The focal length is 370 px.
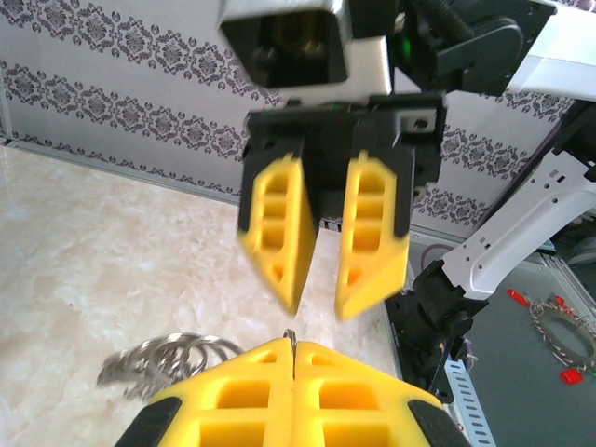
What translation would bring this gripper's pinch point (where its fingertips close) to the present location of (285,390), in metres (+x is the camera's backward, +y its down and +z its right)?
(0.027, -0.004, -0.002)

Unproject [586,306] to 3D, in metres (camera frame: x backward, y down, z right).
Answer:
(-0.815, 0.181, 0.663)

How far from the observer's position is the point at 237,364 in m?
0.08

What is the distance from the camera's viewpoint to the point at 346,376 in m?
0.07

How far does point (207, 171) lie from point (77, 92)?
10.45 inches

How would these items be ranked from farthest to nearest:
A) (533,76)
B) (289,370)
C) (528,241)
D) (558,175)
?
(528,241) → (558,175) → (533,76) → (289,370)

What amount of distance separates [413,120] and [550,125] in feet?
2.29

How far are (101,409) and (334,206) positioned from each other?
343 mm

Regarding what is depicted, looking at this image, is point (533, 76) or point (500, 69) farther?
point (533, 76)

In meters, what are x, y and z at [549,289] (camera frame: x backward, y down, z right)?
(-0.821, 0.142, 0.585)

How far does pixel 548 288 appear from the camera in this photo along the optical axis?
823 mm

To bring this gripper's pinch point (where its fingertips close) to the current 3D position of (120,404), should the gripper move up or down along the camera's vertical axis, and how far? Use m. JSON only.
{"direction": "down", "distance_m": 0.154}

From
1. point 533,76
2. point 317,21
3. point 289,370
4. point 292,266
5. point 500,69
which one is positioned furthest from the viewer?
point 533,76

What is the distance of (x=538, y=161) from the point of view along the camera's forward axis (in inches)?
29.06

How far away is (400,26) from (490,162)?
61.7cm

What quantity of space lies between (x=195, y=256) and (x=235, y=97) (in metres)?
0.29

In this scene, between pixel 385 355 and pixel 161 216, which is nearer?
pixel 385 355

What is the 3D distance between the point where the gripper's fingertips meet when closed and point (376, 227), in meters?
0.07

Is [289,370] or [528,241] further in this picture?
[528,241]

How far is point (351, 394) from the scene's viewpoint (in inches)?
2.84

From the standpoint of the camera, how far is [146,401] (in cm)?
39.3

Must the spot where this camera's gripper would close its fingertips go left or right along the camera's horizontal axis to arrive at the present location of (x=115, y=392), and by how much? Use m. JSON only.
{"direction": "left", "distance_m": 0.191}

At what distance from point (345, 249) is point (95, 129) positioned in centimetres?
70.5

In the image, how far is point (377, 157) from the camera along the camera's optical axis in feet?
0.50

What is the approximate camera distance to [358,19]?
13.0 centimetres

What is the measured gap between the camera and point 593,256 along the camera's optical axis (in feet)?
3.46

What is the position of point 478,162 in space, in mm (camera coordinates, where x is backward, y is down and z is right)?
(-739, -130, 378)
